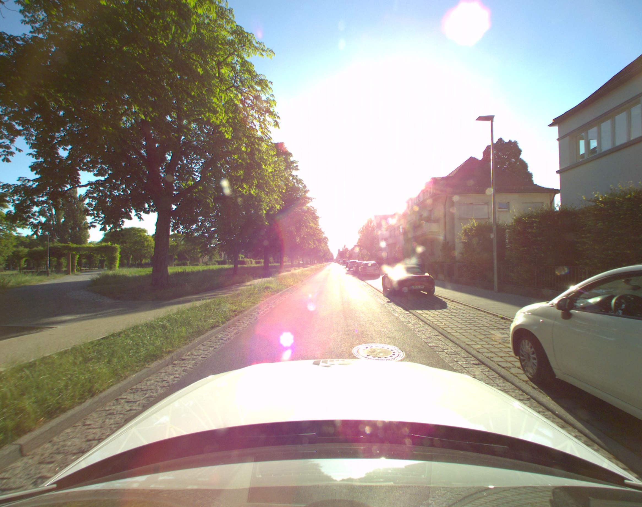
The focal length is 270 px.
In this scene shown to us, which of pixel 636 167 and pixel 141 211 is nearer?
pixel 636 167

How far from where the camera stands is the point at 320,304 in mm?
9300

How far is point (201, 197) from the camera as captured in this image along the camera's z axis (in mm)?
12267

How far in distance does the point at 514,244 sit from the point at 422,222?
54.7ft

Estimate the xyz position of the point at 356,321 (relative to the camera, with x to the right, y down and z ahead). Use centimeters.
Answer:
(89, 169, 660)

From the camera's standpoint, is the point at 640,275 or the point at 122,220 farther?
the point at 122,220

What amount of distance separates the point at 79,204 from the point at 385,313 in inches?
541

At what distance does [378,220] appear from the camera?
59.6m

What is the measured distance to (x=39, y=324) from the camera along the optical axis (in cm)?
698

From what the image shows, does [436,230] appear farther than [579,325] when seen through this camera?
Yes

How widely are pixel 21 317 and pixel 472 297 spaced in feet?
45.6

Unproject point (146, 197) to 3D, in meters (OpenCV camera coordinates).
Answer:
(-7.66, -2.42, 12.16)

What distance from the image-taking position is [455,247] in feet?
77.2

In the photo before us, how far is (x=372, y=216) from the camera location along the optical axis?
57.5 meters

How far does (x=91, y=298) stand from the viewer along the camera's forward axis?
10.9 metres

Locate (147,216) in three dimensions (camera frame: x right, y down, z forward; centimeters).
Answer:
(-774, -161, 1234)

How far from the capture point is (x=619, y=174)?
27.9 feet

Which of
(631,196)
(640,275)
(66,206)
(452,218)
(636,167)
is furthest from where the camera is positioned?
(452,218)

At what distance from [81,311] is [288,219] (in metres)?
21.6

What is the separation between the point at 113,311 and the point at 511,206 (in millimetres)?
28271

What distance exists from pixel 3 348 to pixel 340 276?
22.1 meters

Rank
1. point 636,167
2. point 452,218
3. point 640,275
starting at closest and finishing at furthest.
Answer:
point 640,275, point 636,167, point 452,218

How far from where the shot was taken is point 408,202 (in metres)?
36.6
